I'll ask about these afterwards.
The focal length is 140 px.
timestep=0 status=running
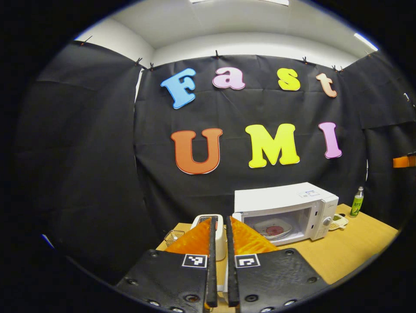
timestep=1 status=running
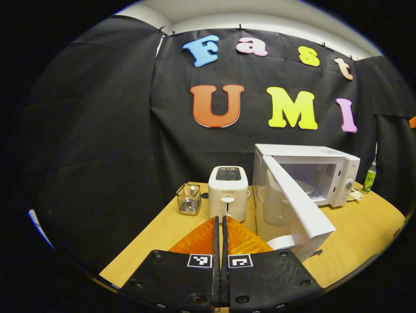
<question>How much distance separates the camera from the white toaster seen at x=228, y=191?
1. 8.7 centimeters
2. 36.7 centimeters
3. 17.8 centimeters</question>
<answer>2</answer>
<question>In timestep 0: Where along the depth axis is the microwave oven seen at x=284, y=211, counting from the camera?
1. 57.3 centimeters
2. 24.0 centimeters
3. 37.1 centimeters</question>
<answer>3</answer>
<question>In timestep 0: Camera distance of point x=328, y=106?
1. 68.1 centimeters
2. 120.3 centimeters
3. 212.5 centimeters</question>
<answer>1</answer>
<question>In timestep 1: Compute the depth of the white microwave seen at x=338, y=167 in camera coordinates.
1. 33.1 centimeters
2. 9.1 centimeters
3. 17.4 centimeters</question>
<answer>1</answer>
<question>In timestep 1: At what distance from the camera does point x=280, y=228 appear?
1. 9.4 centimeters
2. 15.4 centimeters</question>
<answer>2</answer>
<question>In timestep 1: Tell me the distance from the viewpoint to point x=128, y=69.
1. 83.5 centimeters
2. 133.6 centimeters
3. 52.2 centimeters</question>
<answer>3</answer>
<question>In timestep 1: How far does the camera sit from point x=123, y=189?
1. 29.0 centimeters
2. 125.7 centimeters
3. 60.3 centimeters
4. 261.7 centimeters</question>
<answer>3</answer>
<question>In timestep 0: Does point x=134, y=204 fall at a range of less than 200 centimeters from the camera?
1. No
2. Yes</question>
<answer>2</answer>
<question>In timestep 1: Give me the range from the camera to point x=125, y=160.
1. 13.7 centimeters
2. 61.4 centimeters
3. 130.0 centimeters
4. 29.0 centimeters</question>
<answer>2</answer>
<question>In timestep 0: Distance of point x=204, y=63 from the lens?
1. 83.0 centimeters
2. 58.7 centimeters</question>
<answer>1</answer>
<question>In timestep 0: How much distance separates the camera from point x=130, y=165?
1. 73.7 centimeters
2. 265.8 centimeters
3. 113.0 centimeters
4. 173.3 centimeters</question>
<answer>1</answer>
